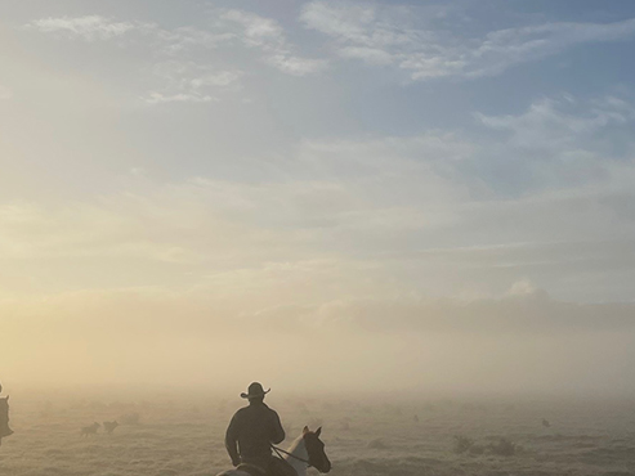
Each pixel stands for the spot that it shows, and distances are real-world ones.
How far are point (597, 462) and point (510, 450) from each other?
352 cm

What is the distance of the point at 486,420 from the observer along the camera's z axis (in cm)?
5622

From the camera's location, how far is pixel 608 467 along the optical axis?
27715 millimetres

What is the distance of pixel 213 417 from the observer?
182 feet

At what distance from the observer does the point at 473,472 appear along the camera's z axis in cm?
2517

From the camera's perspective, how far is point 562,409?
7275cm

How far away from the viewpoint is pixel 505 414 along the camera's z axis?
63428 mm

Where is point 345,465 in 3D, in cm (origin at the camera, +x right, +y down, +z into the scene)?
(98, 807, 2671)

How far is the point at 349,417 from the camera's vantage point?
56498 mm

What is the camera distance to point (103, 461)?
27288mm

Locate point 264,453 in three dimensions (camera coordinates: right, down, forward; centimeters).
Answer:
(-81, 333, 1157)

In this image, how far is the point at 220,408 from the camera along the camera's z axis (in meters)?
68.5

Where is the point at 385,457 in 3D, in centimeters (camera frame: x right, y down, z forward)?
(259, 850, 2920)
